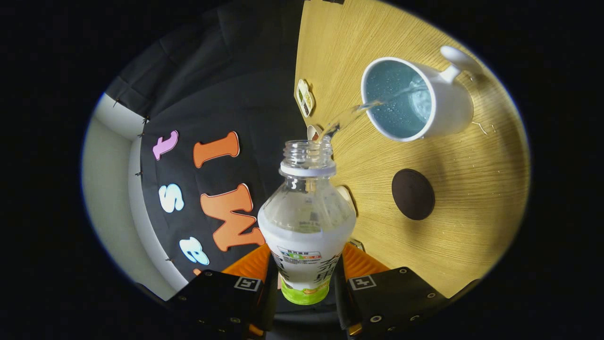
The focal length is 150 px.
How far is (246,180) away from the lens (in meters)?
0.747

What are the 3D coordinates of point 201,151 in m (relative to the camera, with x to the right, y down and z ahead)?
(-0.628, -0.168, 0.764)

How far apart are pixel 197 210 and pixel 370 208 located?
88.0cm

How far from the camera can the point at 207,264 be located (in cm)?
67.1

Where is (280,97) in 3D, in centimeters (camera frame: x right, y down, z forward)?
(-15.8, -54.9, 81.9)

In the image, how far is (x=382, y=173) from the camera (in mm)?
305

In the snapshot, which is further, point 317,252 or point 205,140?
point 205,140

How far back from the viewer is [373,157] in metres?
0.322

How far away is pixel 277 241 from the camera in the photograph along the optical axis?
77mm

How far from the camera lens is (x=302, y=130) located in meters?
0.793

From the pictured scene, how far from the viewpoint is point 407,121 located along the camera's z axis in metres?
0.141

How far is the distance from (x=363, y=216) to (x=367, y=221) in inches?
1.07

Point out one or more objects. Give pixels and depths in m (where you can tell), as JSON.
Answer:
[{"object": "cup", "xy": [415, 98]}, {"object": "tilted bottle", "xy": [306, 226], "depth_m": 0.075}]

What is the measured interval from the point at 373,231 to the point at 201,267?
106.5 centimetres

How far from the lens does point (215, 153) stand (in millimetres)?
765

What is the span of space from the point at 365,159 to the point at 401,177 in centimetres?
12.0

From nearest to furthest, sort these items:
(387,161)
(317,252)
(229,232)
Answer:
(317,252) → (387,161) → (229,232)

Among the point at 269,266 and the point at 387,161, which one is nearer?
the point at 269,266
